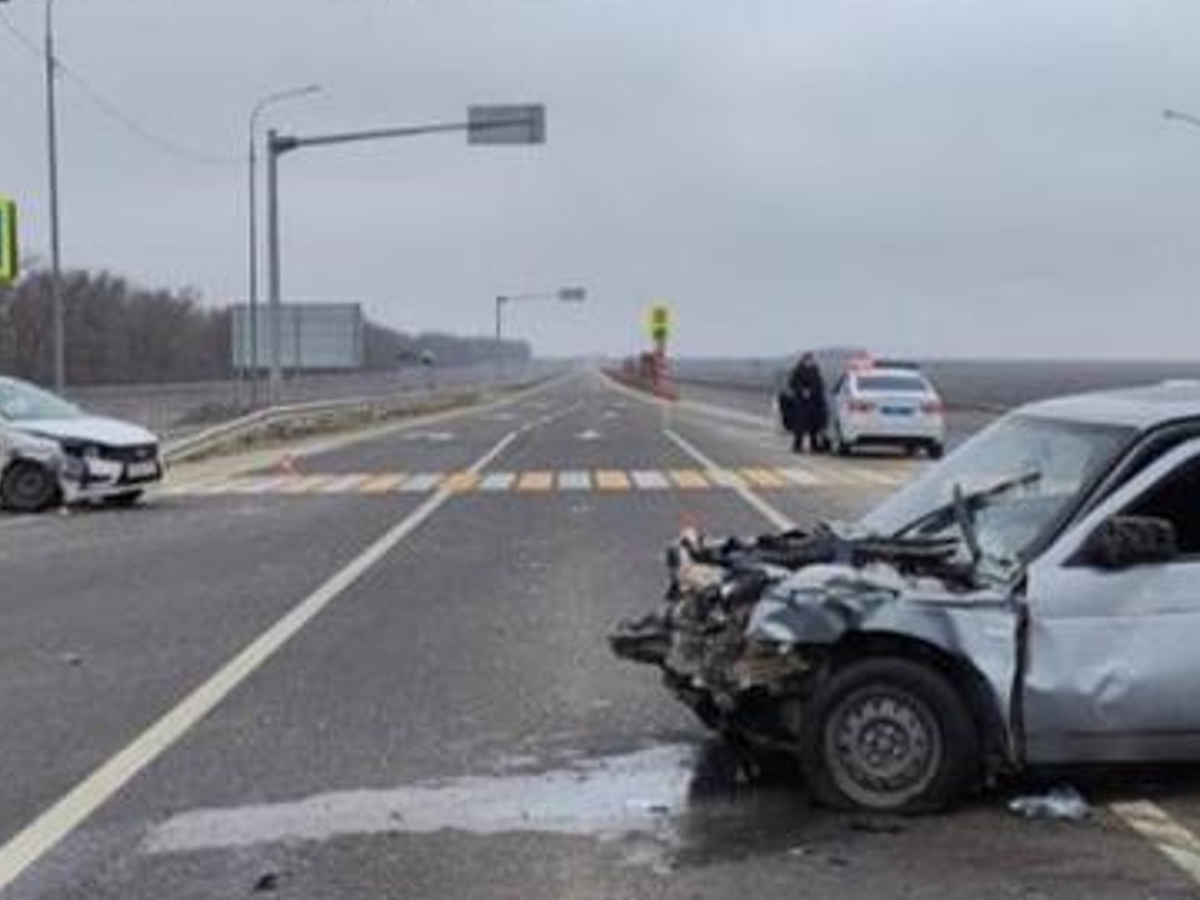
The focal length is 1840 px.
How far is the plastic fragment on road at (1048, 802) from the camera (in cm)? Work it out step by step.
Edges: (1006, 804), (1090, 805)
Actual size ≈ 31.4 cm
Apparent size = √((1090 - 1006)² + (805 - 804)²) = 84 px
Distance = focal length · actual size / apparent size = 1840 · 31.4 / 84 = 687.8 cm
